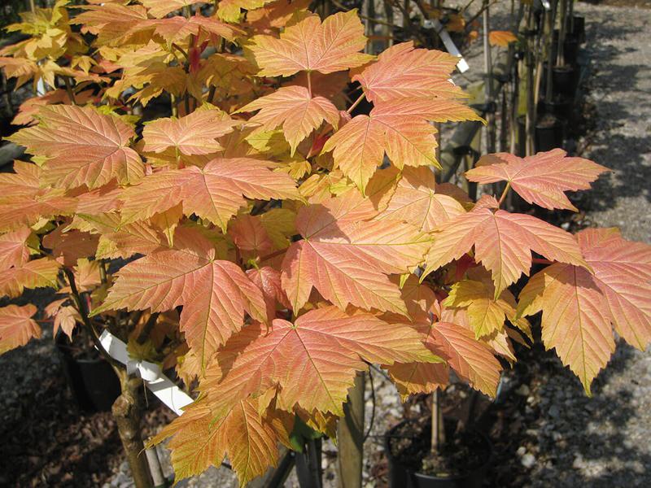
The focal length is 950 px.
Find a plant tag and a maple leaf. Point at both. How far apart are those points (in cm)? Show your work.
Plant tag: pixel (147, 374), depth ≈ 71.4 cm
Maple leaf: pixel (310, 359), depth ≈ 54.6 cm
Difference in the image plane ≈ 12.8 cm
Depth difference = 71.4 - 54.6 = 16.8 cm
Straight-line distance = √(difference in the image plane² + depth difference²) = √(12.8² + 16.8²) = 21.1 cm
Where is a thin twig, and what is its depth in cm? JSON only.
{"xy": [87, 319], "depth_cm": 66.6}
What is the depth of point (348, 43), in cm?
65.5
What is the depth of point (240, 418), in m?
0.58
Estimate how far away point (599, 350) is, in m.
0.58
